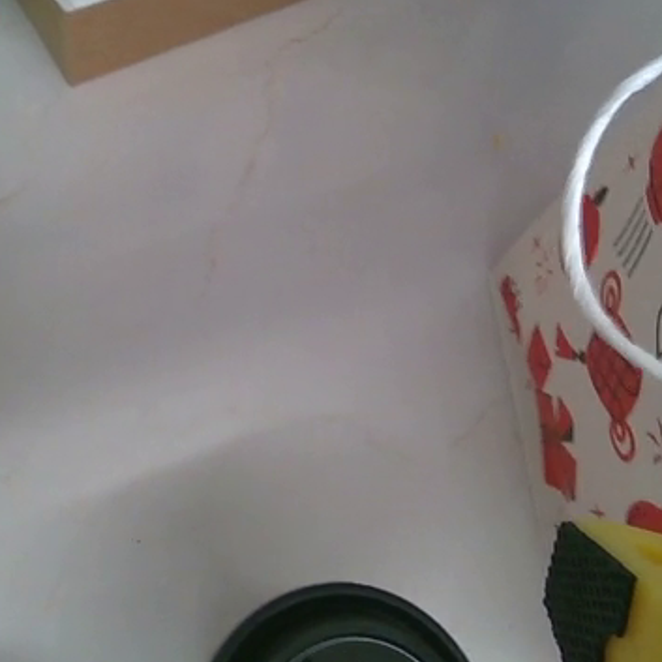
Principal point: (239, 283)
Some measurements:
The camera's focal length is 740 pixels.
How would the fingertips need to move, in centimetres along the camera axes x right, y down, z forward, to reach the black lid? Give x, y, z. (2.6, 7.1, 11.3)
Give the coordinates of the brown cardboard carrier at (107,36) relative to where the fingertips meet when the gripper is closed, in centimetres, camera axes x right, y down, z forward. (-7.3, -16.9, 30.5)
